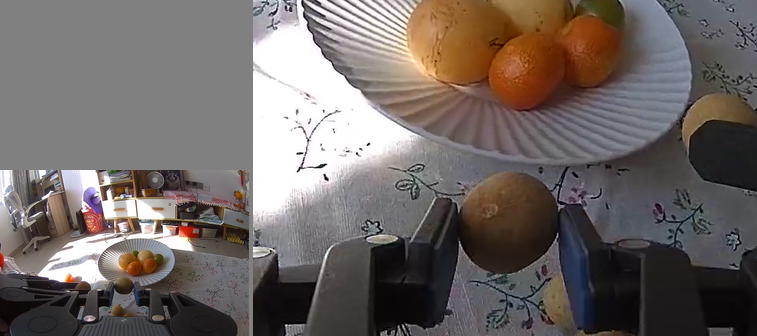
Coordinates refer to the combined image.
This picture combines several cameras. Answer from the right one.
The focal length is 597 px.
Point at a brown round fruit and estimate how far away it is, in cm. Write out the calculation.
Position in the image: (509, 223)
Endpoints: (509, 171), (509, 273)
Size in pixels = 273 - 171 = 102 px
True size ≈ 2.4 cm
Distance = focal length × true size / size in pixels = 597 × 2.4 / 102 = 14.0 cm
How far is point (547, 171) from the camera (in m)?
0.273
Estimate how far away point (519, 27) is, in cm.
30.7
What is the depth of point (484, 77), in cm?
29.2
